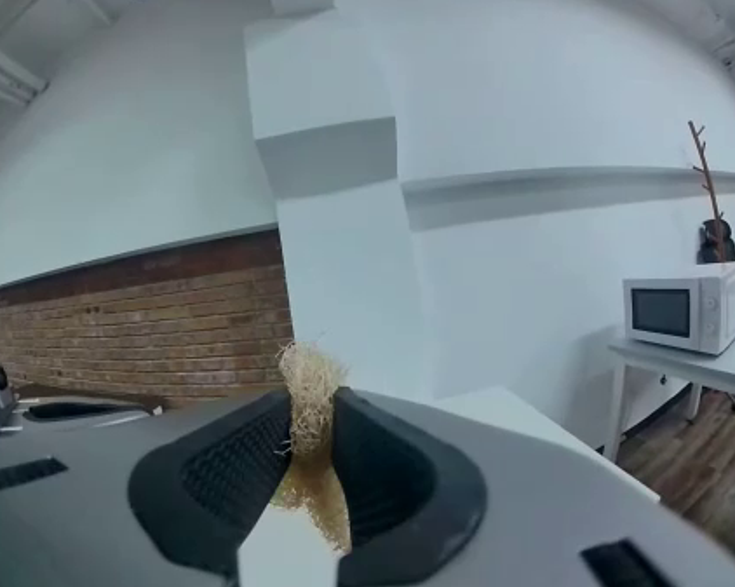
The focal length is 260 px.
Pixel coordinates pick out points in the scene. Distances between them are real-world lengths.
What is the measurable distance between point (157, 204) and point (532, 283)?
1.50m

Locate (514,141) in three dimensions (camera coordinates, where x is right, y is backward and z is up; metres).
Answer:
(0.572, -0.850, 0.539)

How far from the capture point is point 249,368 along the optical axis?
0.95 metres

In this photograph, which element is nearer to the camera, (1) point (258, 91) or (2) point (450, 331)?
(1) point (258, 91)

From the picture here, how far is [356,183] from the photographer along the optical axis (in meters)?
0.77

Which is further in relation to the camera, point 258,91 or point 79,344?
point 79,344

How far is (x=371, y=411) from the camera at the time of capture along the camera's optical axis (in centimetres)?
9.1

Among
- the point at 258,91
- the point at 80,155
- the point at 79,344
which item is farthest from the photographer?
the point at 79,344

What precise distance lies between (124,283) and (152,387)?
0.49 meters

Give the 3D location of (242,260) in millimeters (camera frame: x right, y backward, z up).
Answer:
(-472, -919, 120)

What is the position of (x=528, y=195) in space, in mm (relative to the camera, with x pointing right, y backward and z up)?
(696, -1015, 388)

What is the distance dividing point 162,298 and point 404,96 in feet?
4.09

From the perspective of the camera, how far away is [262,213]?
2.623 feet

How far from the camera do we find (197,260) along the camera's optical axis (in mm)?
895

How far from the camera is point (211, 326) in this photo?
92.4cm

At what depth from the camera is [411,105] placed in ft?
2.65

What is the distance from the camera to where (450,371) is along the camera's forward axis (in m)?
1.02

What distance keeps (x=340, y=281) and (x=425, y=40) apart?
3.406 ft

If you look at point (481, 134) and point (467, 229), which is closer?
point (481, 134)

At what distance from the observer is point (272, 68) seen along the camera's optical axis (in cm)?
57.8

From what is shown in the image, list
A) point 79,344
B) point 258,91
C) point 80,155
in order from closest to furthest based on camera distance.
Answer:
point 258,91 → point 80,155 → point 79,344

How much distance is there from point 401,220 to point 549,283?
2.401 feet

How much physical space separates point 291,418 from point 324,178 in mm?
749
